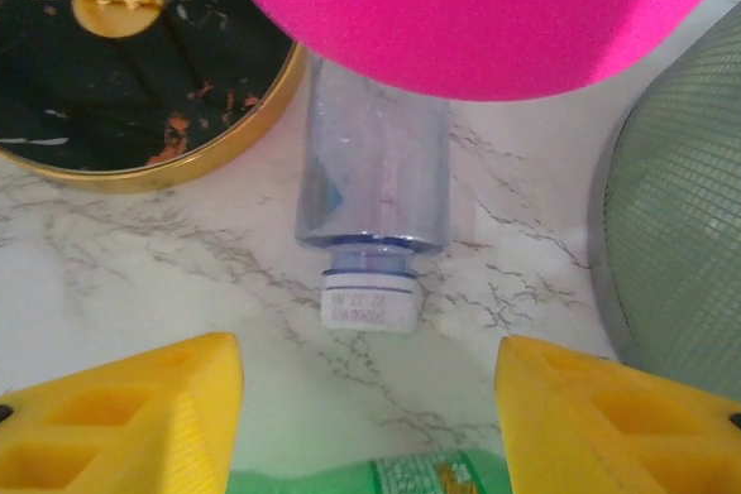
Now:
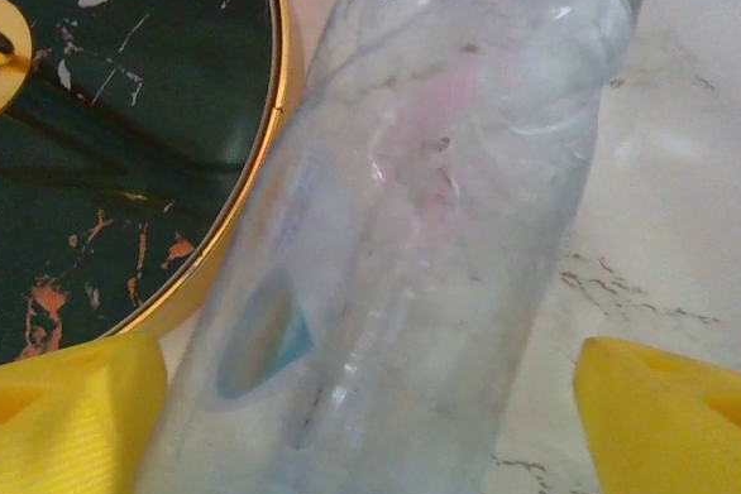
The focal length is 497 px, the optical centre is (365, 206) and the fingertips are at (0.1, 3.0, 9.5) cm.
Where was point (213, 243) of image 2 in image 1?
[269, 98]
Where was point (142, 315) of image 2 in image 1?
[230, 133]
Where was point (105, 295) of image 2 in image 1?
[210, 122]
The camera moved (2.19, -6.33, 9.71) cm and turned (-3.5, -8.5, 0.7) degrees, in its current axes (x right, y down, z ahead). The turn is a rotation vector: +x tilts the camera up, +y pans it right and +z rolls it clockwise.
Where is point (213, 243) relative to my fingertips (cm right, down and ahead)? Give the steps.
Same point in image 1: (269, 98)
Lens distortion: small
With the camera's turn undone = (269, 98) rotated by (3.5, 8.5, -0.7) degrees = (342, 69)
Disparity in y = 69 - 243 = -174 px
Pixels from centre = 69 - 206 = -137 px
Depth = (focal length * move down - pixels from centre * move ahead) / disparity = (497 * (-6.33) - (-137) * 9.71) / (-174) = (-3146.01 - (-1330.27)) / (-174) = -1815.74 / (-174) = 10.4 cm
Right of the camera = (x - centre x) * depth / focal length = (213 - 365) * 10.4 / 497 = -3.2 cm
Down from the camera = (y - centre y) * depth / focal length = (243 - 206) * 10.4 / 497 = 0.8 cm
From the fingertips = (right, down, depth) - fingertips = (-3.2, 0.8, 10.4) - (0.1, 3.0, 9.5) = (-3.3, -2.2, 0.9) cm
Between the fingers? no
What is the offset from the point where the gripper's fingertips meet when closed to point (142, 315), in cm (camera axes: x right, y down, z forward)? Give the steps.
Same point in image 1: (230, 133)
Lens distortion: small
With the camera's turn undone = (230, 133) rotated by (3.5, 8.5, -0.7) degrees = (305, 105)
Disparity in y = 105 - 315 = -210 px
Pixels from centre = 105 - 206 = -101 px
Depth = (focal length * move down - pixels from centre * move ahead) / disparity = (497 * (-6.33) - (-101) * 9.71) / (-210) = (-3146.01 - (-980.71)) / (-210) = -2165.3 / (-210) = 10.3 cm
Right of the camera = (x - centre x) * depth / focal length = (142 - 365) * 10.3 / 497 = -4.6 cm
Down from the camera = (y - centre y) * depth / focal length = (315 - 206) * 10.3 / 497 = 2.3 cm
From the fingertips = (right, down, depth) - fingertips = (-4.6, 2.3, 10.3) - (0.1, 3.0, 9.5) = (-4.7, -0.7, 0.8) cm
Between the fingers? maybe
